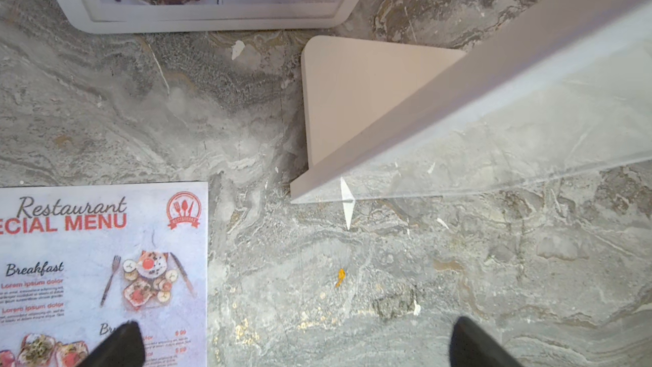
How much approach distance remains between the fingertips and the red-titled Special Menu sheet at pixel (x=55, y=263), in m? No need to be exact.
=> 0.08 metres from the fingertips.
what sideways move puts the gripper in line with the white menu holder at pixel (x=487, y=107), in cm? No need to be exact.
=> 5 centimetres right.
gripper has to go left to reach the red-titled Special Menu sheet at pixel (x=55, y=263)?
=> yes
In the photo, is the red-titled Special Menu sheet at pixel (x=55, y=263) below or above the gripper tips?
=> The red-titled Special Menu sheet at pixel (x=55, y=263) appears above the gripper tips in the photo.
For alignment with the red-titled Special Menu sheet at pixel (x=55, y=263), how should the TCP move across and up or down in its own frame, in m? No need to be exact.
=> The gripper should go 0.13 metres left and 0.06 metres down.
